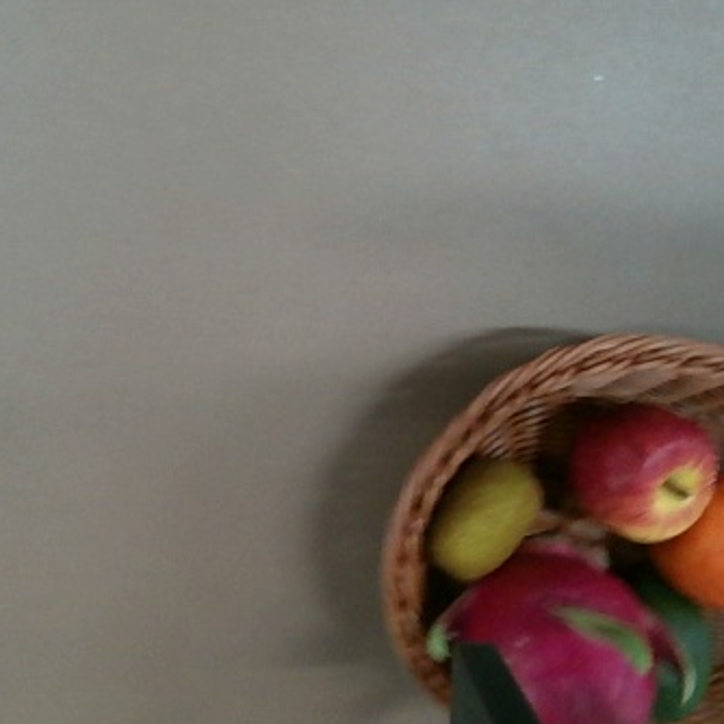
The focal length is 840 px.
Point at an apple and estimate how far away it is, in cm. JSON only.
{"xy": [644, 464], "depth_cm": 42.2}
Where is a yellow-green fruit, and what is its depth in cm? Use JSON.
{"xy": [490, 508], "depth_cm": 42.9}
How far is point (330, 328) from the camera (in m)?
0.47
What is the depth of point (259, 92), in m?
0.43
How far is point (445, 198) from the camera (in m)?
0.45
